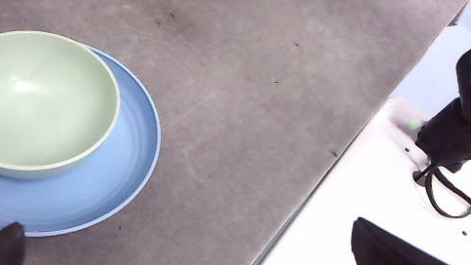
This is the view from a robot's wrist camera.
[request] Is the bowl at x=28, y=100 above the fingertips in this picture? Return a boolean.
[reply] true
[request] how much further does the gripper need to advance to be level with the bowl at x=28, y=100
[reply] 28 centimeters
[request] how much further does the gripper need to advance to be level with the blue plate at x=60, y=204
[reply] 21 centimeters
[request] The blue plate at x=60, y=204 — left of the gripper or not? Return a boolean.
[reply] true
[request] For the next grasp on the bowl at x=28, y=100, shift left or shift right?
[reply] left
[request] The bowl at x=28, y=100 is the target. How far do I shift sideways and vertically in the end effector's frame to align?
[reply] left by 15 centimeters and down by 5 centimeters
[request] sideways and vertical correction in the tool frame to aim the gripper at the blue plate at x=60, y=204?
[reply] left by 11 centimeters and down by 12 centimeters
